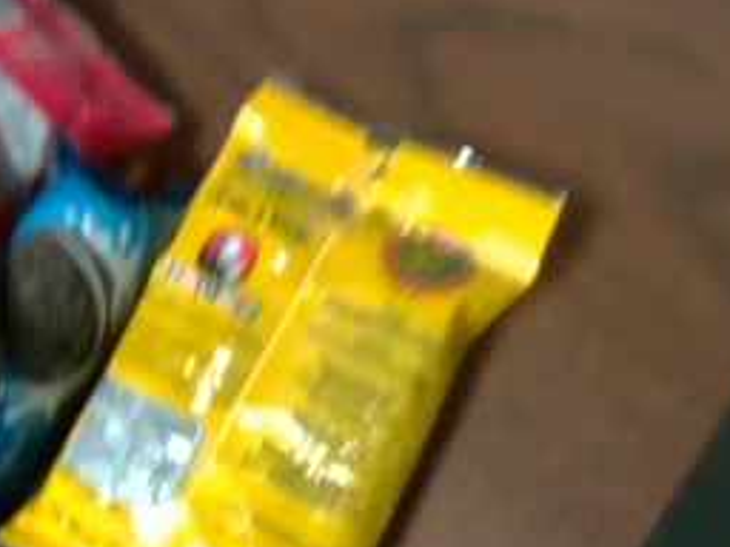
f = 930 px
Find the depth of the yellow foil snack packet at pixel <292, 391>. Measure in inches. 10.7 in.
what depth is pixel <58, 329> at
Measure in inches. 11.5 in.
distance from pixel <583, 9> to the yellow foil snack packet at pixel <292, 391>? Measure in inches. 6.5 in.
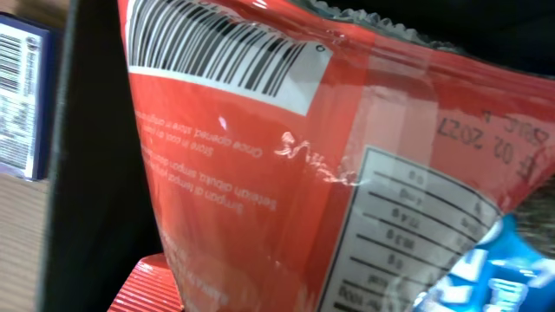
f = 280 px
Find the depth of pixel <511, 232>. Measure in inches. 4.4 in.
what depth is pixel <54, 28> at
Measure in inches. 5.2 in.
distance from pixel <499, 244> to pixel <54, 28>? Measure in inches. 8.6 in.
